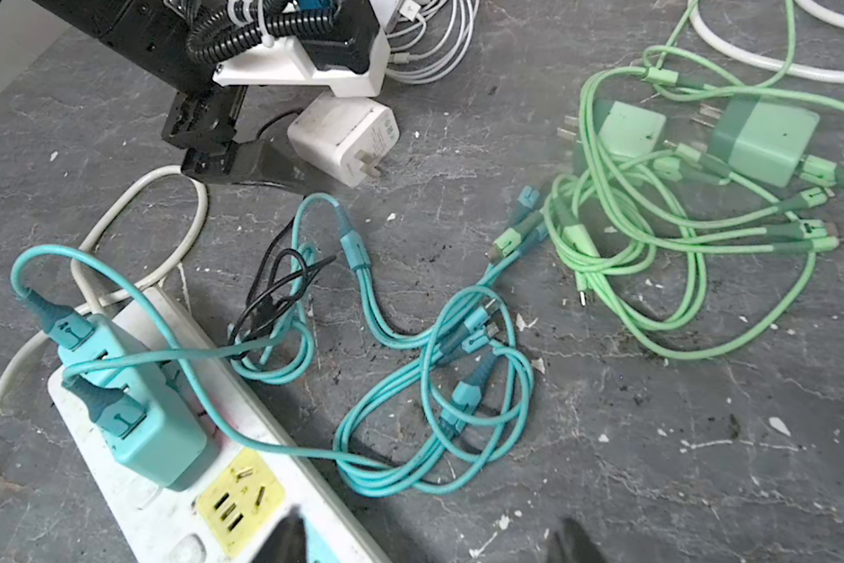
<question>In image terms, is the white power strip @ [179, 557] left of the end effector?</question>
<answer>yes</answer>
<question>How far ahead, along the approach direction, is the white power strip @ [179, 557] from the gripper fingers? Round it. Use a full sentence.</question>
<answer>The white power strip @ [179, 557] lies ahead of the gripper tips, along the gripper axis, by 4 in.</answer>
